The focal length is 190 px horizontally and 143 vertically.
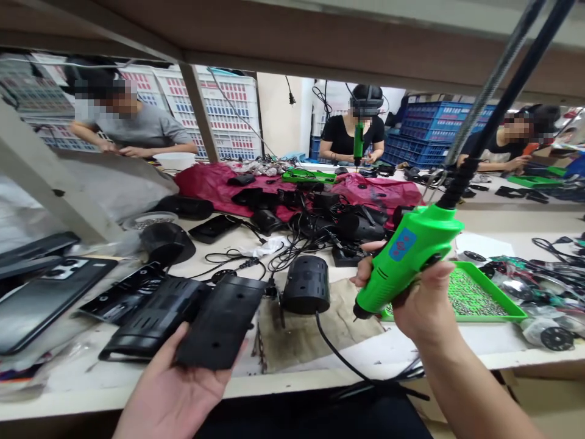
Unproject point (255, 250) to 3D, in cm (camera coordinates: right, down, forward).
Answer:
(-7.5, 8.7, 41.5)

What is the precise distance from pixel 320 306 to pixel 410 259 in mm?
216

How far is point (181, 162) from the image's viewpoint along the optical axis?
1.00 m

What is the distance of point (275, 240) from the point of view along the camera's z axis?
45.2cm

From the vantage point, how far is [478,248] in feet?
1.56

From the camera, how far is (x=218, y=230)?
53.0 cm

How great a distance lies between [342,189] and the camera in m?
0.73

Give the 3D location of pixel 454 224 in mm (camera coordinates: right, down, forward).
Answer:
(112, 4, 118)

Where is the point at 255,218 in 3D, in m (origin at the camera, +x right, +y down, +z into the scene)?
(-0.105, -0.003, 0.583)

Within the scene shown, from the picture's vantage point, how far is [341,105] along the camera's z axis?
1.52m

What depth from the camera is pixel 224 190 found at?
78.8 centimetres

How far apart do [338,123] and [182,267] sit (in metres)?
1.35

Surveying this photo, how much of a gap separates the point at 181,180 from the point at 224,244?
384 mm

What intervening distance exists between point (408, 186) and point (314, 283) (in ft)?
2.51

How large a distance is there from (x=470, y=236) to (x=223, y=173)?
97.4 centimetres

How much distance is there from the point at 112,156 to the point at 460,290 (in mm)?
873

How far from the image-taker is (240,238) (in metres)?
0.52

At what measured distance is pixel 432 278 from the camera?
12.9 cm
